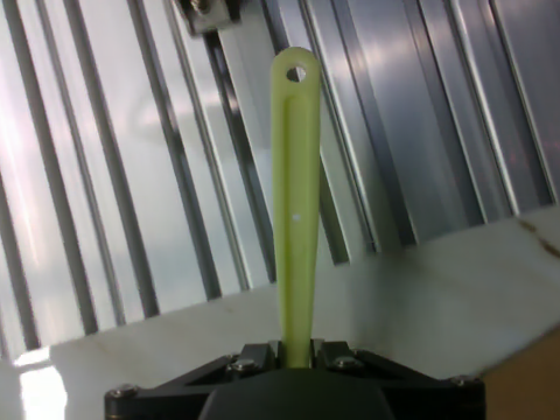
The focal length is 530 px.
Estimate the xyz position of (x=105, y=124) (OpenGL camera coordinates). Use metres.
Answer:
(-0.108, 0.053, -0.334)

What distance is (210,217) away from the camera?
0.32m

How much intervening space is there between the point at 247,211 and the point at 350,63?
107 mm

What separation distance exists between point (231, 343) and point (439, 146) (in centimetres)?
16.8

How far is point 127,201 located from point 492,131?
22.1 centimetres

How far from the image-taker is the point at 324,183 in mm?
310

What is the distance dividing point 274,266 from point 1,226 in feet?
0.57

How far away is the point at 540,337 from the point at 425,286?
0.07m

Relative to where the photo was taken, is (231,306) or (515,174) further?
(231,306)

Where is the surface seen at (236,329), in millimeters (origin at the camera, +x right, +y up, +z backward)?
(-26, -71, -316)

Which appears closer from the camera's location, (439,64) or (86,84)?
(439,64)

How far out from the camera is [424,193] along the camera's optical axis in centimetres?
30.1

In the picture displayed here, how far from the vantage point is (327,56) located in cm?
31.1

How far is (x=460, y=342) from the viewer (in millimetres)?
295

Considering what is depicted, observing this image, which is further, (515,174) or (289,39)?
(289,39)

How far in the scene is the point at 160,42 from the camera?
1.070 ft

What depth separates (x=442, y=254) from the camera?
298mm

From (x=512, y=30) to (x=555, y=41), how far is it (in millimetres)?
24

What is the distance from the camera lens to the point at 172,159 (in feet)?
1.07

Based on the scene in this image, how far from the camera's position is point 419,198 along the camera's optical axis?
301mm

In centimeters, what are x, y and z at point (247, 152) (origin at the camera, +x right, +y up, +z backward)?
(-1.9, 3.5, -31.8)
